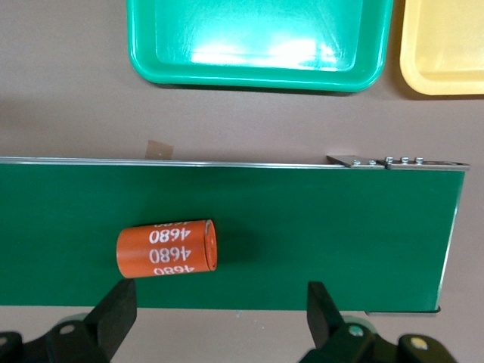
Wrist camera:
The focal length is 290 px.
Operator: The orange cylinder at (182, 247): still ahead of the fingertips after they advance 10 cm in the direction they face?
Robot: No.
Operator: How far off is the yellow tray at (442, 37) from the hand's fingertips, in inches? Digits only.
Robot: 13.1
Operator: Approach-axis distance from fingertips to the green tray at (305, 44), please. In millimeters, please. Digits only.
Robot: 162
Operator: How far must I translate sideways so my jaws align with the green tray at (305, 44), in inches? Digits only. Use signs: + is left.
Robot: -3.0
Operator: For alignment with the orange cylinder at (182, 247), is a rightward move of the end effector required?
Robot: No.
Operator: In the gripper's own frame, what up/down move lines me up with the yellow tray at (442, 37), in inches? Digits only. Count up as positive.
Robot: 7.6
